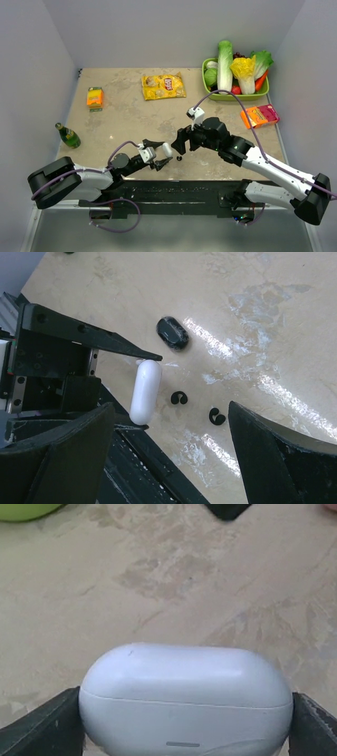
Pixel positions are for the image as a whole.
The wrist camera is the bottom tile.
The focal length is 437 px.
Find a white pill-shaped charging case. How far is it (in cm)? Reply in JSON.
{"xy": [183, 704], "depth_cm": 12.7}
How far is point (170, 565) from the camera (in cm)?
43.0
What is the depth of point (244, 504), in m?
0.10
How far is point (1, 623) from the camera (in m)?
0.39
